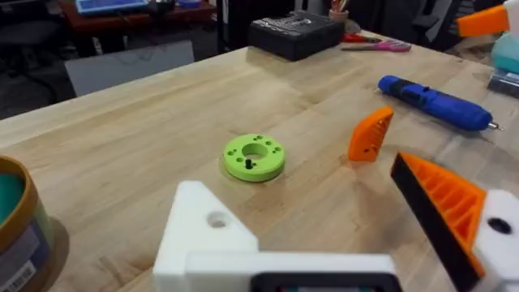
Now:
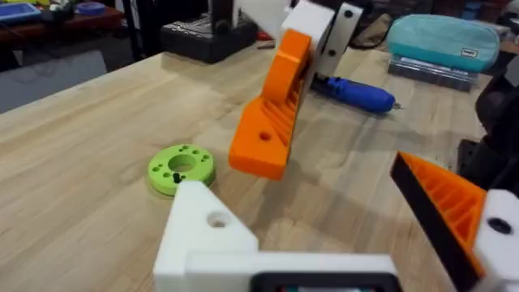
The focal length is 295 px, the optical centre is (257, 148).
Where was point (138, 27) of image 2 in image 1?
[226, 21]
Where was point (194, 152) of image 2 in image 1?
[267, 142]
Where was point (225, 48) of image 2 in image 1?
[308, 47]
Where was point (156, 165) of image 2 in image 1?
[231, 149]
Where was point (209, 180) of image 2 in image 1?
[278, 171]
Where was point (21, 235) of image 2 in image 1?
[116, 190]
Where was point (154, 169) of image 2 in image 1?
[229, 153]
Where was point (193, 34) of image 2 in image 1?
[279, 31]
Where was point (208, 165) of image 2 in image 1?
[279, 157]
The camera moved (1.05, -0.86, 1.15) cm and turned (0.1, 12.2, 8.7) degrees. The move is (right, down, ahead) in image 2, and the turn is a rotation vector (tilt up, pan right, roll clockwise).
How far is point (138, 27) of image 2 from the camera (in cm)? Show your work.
Match in image 1: (226, 21)
Lens distortion: small
With the camera's turn undone = (226, 21) rotated by (-0.1, -12.2, -8.7) degrees = (140, 26)
Parallax in x = 140 - 138 = 2 px, too small to triangulate
Depth by eye ≈ 262.8 cm
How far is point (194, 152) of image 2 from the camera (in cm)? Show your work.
Match in image 1: (267, 142)
Lens distortion: small
With the camera's turn undone = (267, 142) rotated by (-0.1, -12.2, -8.7) degrees = (203, 146)
Parallax in x = 203 - 194 = 9 px, too small to triangulate
Depth by eye ≈ 42.8 cm
